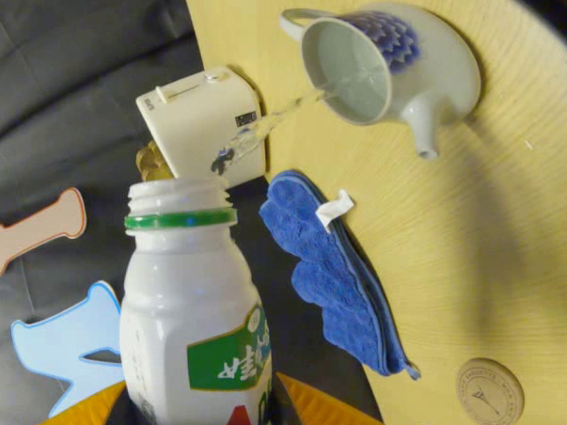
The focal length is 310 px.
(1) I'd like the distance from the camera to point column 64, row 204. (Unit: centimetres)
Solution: 55 centimetres
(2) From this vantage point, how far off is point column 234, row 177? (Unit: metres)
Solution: 0.54 metres
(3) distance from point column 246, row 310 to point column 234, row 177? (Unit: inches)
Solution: 18 inches
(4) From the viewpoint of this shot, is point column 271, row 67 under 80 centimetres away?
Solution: yes
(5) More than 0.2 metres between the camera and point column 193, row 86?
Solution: yes
